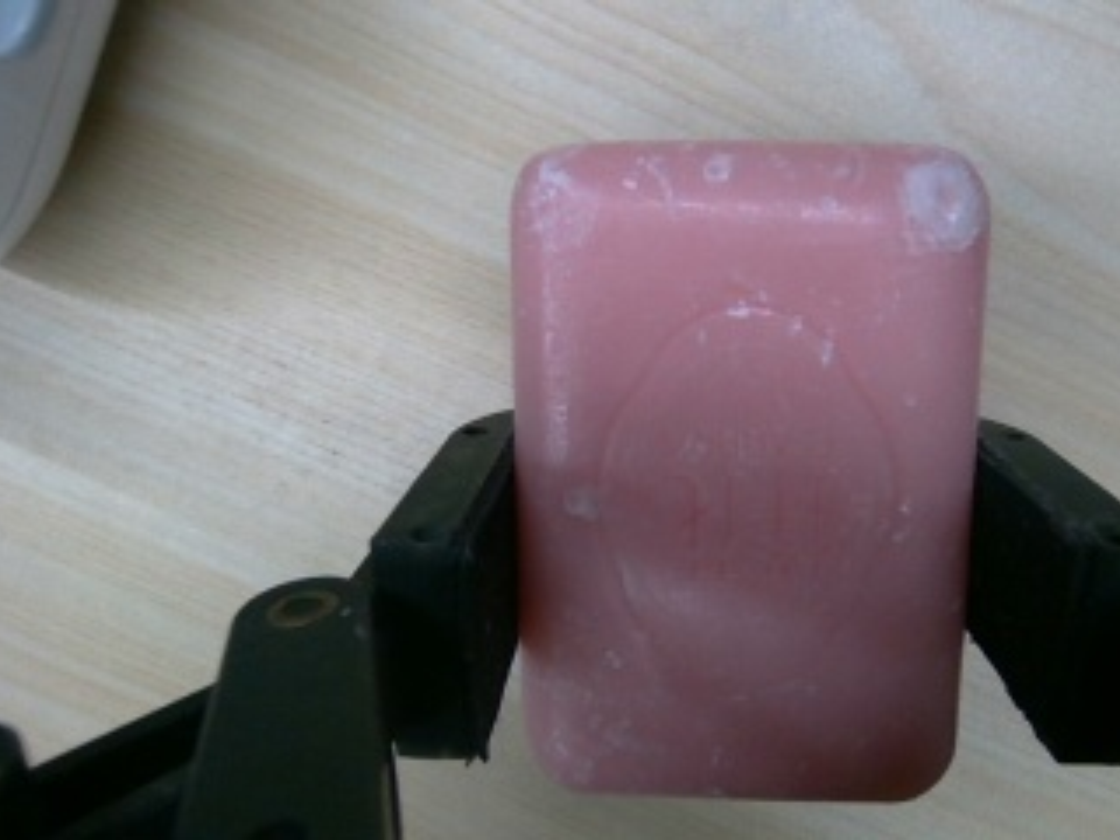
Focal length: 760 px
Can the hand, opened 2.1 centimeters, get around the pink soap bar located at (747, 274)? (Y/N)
N
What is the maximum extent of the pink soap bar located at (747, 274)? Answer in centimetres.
Approximately 6.9 centimeters.
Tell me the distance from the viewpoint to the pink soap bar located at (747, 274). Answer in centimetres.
Its depth is about 7.5 centimeters.
